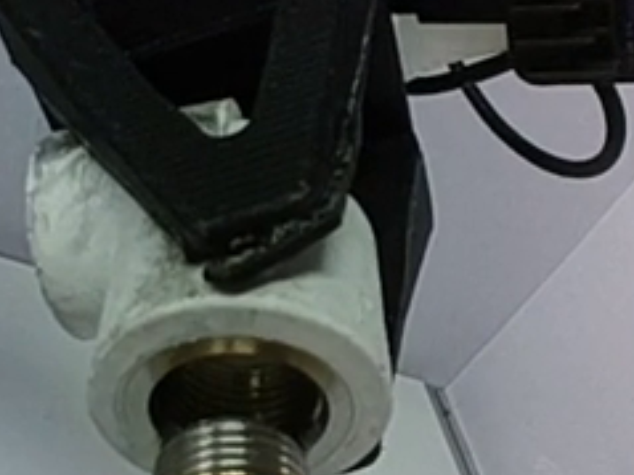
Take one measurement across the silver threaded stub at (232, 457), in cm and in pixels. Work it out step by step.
Real size ≈ 1.7 cm
Edges: (157, 459), (305, 456)
Size in the image = √((305 - 157)² + (459 - 456)²) = 148 px
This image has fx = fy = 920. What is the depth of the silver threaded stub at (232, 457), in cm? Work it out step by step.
Depth = focal length · real size / size in the image = 920 · 1.7 / 148 = 10.6 cm
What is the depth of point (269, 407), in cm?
10.2
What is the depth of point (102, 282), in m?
0.12
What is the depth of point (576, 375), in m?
0.83
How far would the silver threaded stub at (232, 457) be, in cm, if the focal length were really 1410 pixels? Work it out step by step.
Depth = focal length · real size / size in the image = 1410 · 1.7 / 148 = 16.2 cm
